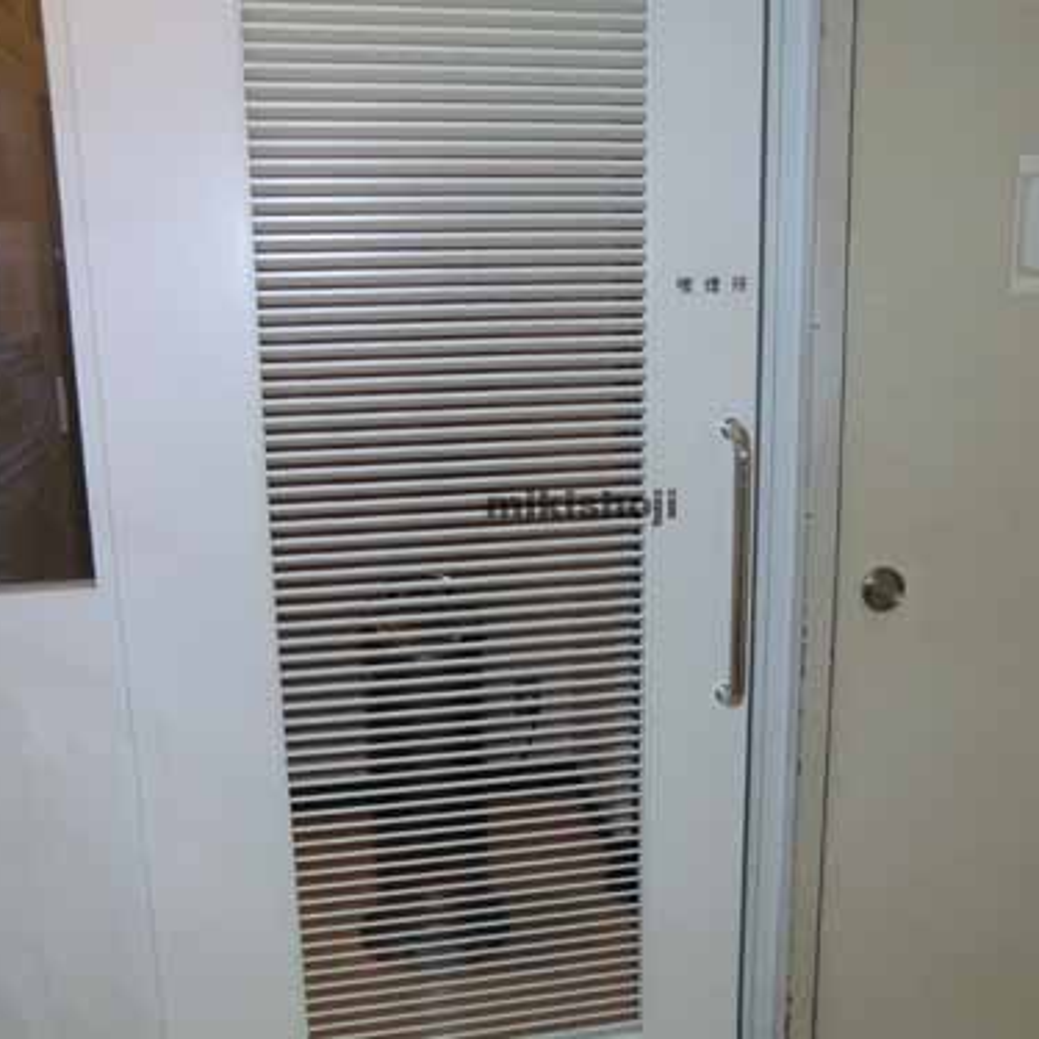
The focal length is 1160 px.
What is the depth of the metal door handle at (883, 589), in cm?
188.3
